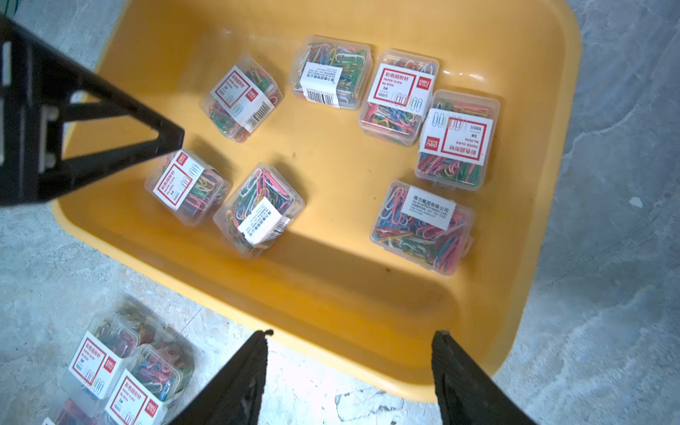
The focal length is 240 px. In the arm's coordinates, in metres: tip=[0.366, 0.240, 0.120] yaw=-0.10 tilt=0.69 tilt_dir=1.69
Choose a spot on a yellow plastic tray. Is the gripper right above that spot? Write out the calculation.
Yellow plastic tray: pixel (357, 307)
Going straight down, the gripper lands at: (370, 303)
Gap right in the picture ≈ -0.011 m
Gap up in the picture ≈ -0.004 m
Picture right, in the arm's axes = (cos(yaw), sin(yaw)) = (cos(-0.10), sin(-0.10)) = (0.995, -0.100)
Picture up, in the arm's axes = (-sin(yaw), cos(yaw)) = (0.100, 0.995)
Move = gap right × picture right + gap up × picture up = -0.011 × (0.995, -0.100) + (-0.004) × (0.100, 0.995) = (-0.011, -0.003) m
Target = tip + move = (0.366, 0.240) + (-0.011, -0.003) = (0.355, 0.237) m
Length of the move = √((-0.011)² + (-0.003)²) = 0.011 m
Lined up (within 0.02 m)? 0.011 < 0.02, so yes
